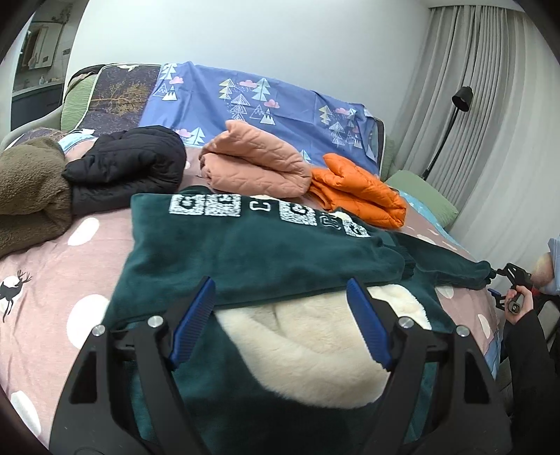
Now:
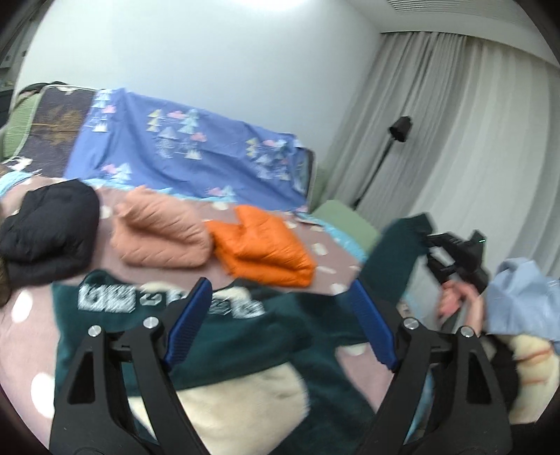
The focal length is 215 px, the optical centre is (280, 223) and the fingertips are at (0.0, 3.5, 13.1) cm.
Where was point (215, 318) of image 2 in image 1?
[330, 230]
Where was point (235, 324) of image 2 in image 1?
[348, 239]
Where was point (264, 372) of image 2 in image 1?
[382, 286]
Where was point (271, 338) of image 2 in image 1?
[383, 257]
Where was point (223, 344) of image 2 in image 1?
[343, 252]
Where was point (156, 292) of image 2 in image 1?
[266, 201]
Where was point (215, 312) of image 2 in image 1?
[329, 225]
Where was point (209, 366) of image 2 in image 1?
[331, 268]
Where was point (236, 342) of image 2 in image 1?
[354, 252]
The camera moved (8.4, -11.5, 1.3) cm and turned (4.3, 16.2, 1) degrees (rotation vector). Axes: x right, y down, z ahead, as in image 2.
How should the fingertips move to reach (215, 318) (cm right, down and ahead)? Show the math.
Match in image 1: (330, 230)
Lens distortion: too large to triangulate
Depth ≈ 30.4 cm
Right of the camera ≈ -10.2 cm
Down from the camera ≈ 15.0 cm
Offset = (right, down, depth) − fingertips = (-10.2, 15.0, 30.4) − (0.0, 3.5, 13.1) = (-10.2, 11.5, 17.3) cm
If I closed now, would that point be between the fingertips? no
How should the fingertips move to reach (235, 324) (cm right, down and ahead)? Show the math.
Match in image 1: (348, 239)
Lens distortion: too large to triangulate
Depth ≈ 30.9 cm
Right of the camera ≈ -7.2 cm
Down from the camera ≈ 16.1 cm
Offset = (right, down, depth) − fingertips = (-7.2, 16.1, 30.9) − (0.0, 3.5, 13.1) = (-7.2, 12.6, 17.8) cm
If I closed now, would that point be between the fingertips? no
